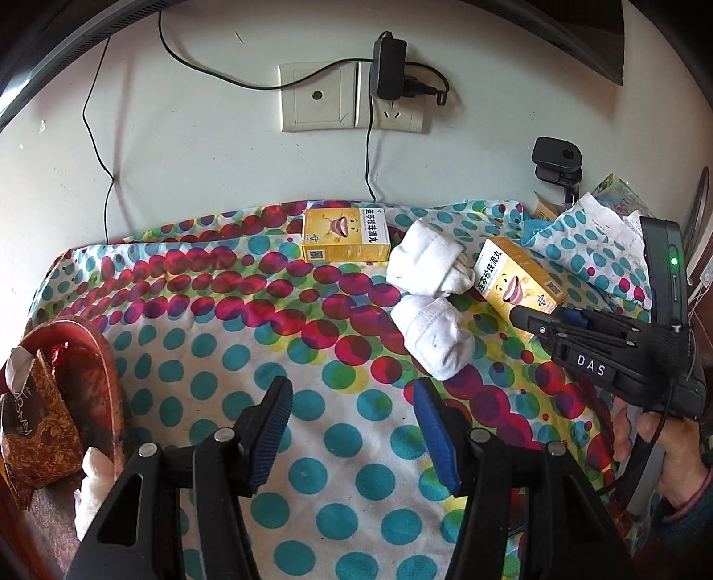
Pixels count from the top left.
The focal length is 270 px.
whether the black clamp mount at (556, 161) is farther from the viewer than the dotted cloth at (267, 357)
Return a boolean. True
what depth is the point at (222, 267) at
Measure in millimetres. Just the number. 272
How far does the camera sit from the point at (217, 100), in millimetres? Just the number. 212
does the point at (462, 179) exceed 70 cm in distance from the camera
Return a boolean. False
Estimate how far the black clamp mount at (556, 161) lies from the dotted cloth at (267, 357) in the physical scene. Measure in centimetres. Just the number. 43.6
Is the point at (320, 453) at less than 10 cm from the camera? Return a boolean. False
